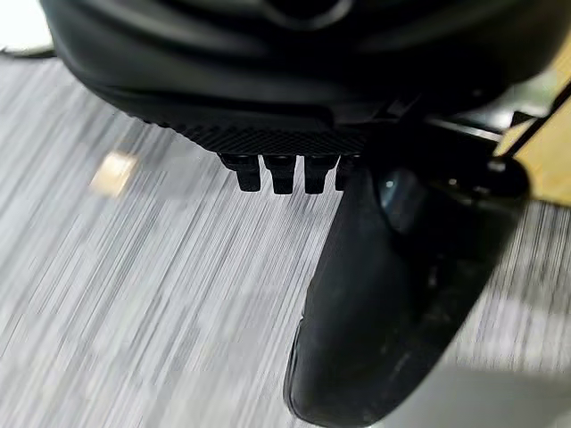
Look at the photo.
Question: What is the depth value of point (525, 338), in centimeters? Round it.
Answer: Depth: 49 centimeters.

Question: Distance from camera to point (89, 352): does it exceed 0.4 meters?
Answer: yes

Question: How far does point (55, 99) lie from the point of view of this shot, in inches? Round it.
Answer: Approximately 37 inches.

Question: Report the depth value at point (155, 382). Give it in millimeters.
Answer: It's 595 millimeters away.

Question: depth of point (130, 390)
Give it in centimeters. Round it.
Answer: 60 centimeters, roughly.

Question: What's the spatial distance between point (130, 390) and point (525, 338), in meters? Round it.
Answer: Roughly 0.81 meters in a straight line.

